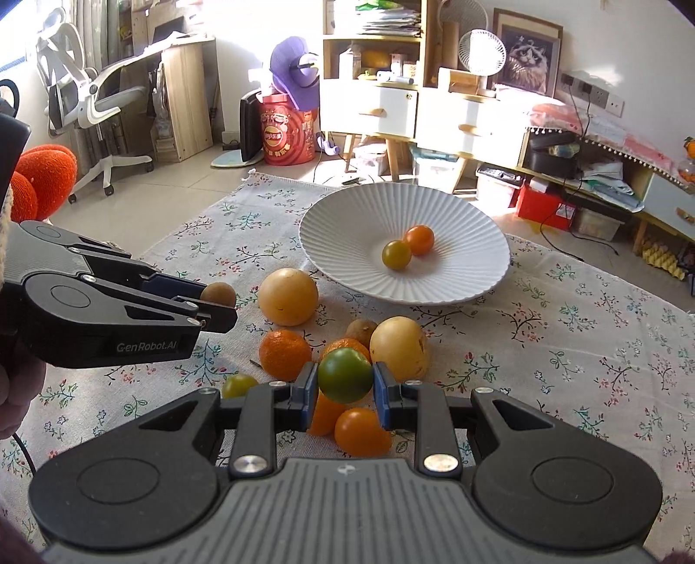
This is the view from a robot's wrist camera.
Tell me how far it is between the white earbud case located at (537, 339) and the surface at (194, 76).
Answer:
I can't tell, because I don't see any white earbud case.
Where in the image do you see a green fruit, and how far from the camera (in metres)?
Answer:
(345, 374), 0.132 meters
